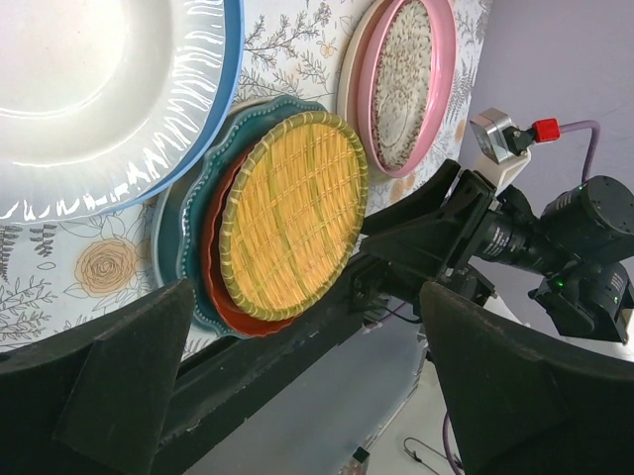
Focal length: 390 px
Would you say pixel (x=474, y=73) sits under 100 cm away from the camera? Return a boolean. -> True
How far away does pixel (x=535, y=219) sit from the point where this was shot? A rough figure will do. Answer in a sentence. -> Pixel (x=535, y=219) lies at roughly 37 cm from the camera.
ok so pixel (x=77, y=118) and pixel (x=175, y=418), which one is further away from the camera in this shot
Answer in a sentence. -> Between pixel (x=77, y=118) and pixel (x=175, y=418), the more distant from the lens is pixel (x=175, y=418).
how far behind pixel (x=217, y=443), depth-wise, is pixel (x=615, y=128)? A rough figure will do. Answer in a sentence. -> The additional distance from the camera to pixel (x=615, y=128), beyond pixel (x=217, y=443), is 17 cm.
